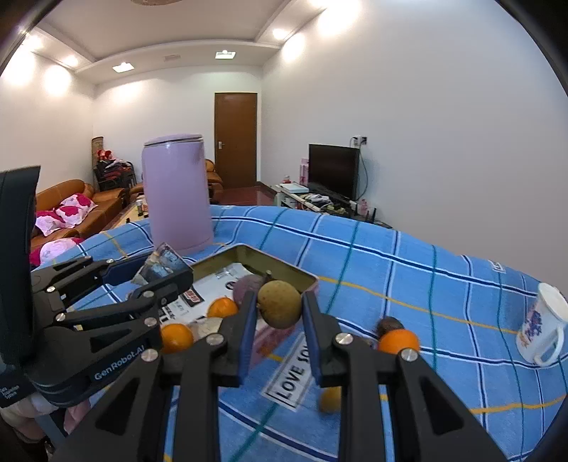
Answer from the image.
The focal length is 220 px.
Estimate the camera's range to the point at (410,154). About 47.6 in from the camera.
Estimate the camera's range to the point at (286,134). About 118.4 in from the camera.
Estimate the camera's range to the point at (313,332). About 3.3 in from the camera.
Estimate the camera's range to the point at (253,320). About 3.9 in from the camera.
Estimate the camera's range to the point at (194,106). About 135.6 in from the camera.
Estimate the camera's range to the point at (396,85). About 44.1 in from the camera.
